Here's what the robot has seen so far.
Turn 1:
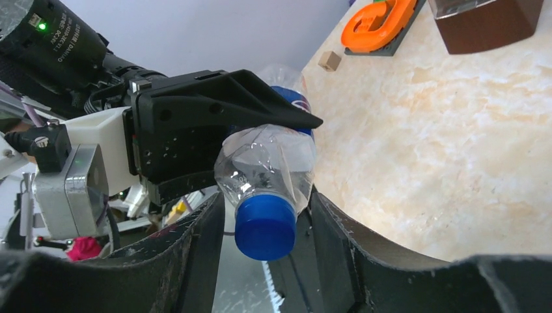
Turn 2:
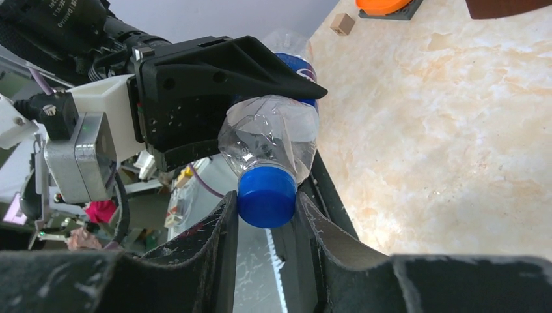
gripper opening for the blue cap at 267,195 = 27 mm
